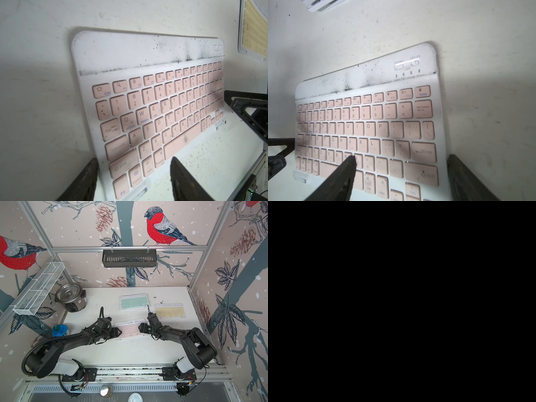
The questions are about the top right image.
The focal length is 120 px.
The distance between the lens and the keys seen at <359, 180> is thirteen centimetres.
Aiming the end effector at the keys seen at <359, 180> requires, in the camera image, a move down.
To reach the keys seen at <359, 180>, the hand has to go left.
